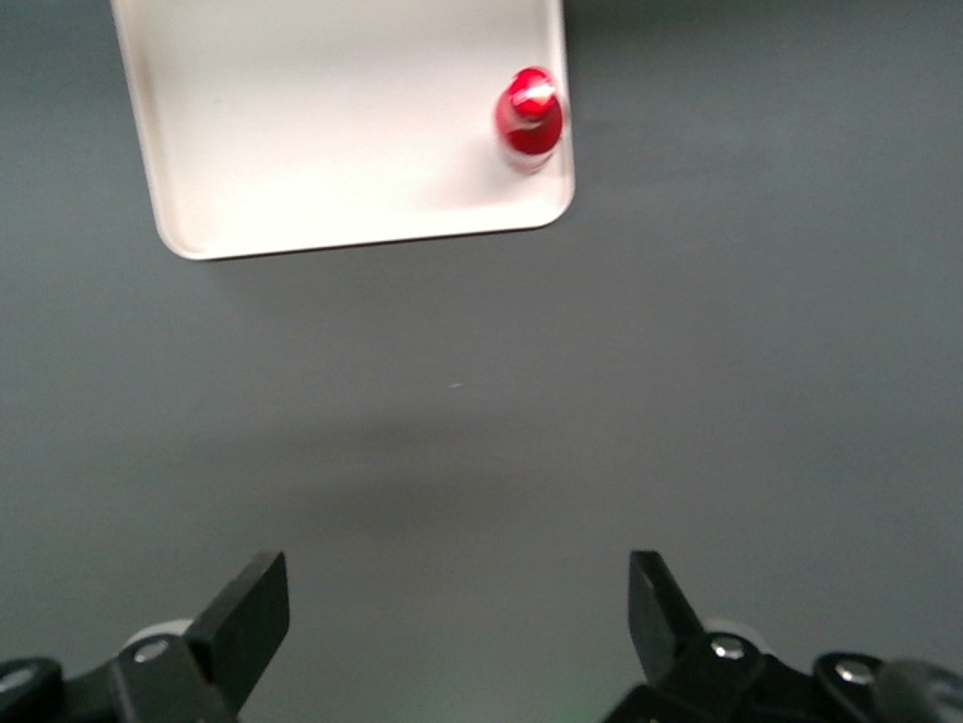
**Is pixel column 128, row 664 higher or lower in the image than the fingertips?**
Pixel column 128, row 664 is lower in the image.

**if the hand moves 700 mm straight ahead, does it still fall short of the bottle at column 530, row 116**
no

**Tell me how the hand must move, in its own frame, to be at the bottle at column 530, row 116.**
You'd move 3.9 cm right, 19.7 cm up and 29.7 cm forward.

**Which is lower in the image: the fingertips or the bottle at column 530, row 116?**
The fingertips are lower in the image.

